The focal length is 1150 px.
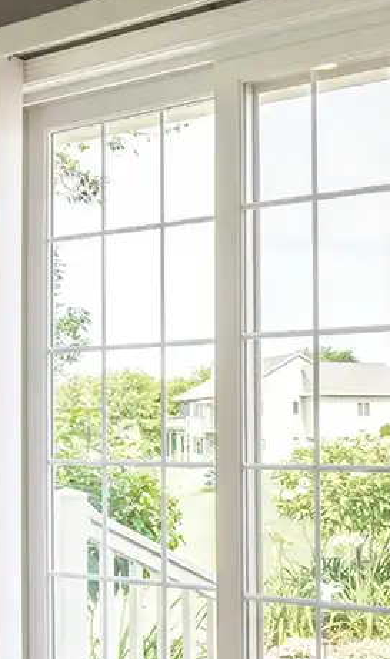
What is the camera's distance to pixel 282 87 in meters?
3.37

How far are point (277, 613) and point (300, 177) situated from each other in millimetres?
1246

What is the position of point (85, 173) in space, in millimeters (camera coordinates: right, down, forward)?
(-370, -521, 3875)

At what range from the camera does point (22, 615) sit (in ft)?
12.5

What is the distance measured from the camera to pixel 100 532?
375 centimetres

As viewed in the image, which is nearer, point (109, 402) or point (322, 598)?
point (322, 598)

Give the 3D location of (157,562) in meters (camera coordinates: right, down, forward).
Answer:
(-0.12, 0.74, 3.61)

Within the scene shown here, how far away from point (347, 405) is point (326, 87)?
892mm

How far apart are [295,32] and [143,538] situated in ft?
5.28

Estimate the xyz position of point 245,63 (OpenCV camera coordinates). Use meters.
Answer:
(0.14, -0.77, 3.40)

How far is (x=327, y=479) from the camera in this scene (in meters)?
3.20

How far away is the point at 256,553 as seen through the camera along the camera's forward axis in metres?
3.32

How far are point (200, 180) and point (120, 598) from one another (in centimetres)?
137

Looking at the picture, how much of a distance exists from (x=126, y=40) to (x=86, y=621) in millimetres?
1872

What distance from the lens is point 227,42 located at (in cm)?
342

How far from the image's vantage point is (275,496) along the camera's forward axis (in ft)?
10.8

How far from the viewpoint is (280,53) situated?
10.9ft

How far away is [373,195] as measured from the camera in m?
3.16

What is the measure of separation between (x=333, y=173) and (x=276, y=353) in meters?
0.53

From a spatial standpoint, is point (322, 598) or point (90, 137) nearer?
point (322, 598)
